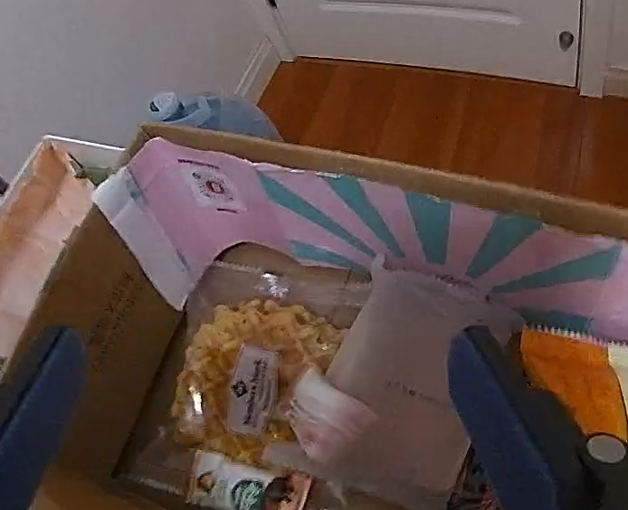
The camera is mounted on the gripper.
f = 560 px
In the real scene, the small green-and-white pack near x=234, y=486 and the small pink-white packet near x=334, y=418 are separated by 61 millimeters, point to point.
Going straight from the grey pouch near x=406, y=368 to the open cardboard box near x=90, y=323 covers 143 millimeters.
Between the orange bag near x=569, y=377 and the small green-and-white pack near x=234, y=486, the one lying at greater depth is the small green-and-white pack.
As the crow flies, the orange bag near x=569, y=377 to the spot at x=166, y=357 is 204 millimeters.
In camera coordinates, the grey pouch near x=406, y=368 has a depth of 216 millimeters.
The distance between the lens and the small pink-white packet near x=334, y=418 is 216 millimeters.
